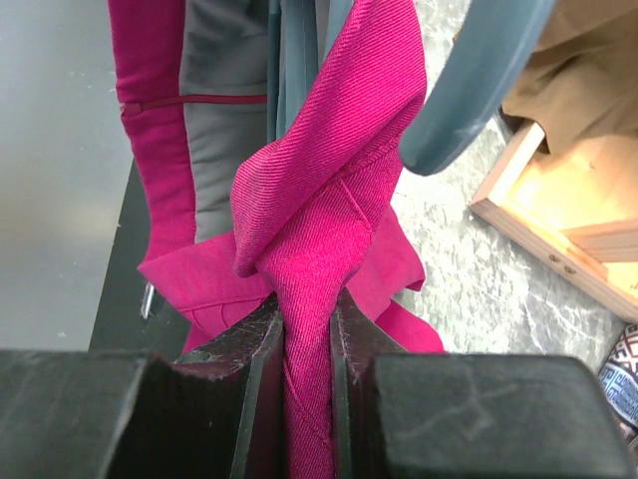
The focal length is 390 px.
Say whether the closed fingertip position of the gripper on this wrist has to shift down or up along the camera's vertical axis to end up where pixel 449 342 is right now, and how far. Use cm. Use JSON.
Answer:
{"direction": "down", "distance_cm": 10.2}

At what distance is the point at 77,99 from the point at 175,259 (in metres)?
0.35

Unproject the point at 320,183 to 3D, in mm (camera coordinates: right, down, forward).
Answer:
(-1, -13, 93)

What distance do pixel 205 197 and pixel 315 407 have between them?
20.5cm

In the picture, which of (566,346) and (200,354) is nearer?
(200,354)

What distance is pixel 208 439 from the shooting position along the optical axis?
0.167 ft

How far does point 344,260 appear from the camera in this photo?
0.10 m

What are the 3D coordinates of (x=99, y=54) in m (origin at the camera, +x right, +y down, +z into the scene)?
(-0.265, -0.213, 0.451)

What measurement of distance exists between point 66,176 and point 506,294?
1.706ft

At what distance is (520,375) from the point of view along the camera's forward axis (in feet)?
0.11

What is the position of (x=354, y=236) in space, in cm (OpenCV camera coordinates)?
(0.7, 0.0, 9.9)

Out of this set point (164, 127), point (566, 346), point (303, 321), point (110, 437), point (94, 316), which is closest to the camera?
point (110, 437)

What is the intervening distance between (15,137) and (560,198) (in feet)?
2.08

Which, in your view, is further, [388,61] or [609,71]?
[609,71]

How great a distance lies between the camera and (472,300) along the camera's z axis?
0.45 meters

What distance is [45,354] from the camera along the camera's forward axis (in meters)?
0.04

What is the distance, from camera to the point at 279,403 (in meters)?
0.09

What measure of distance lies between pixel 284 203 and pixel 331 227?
14 mm

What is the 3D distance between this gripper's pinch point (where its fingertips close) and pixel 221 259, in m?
0.06

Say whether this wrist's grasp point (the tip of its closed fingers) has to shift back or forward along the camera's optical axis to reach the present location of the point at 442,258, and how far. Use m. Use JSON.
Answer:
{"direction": "forward", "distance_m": 0.308}

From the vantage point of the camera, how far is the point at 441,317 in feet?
1.47

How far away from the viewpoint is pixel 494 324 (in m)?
0.45

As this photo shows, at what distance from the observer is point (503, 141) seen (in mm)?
480

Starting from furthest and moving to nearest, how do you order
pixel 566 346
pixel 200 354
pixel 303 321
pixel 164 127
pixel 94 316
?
pixel 566 346 > pixel 94 316 > pixel 164 127 > pixel 303 321 > pixel 200 354

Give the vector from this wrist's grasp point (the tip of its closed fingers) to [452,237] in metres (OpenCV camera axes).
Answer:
(0.153, -0.019, 0.312)

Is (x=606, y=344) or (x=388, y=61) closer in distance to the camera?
(x=388, y=61)

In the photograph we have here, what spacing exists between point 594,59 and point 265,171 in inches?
20.01
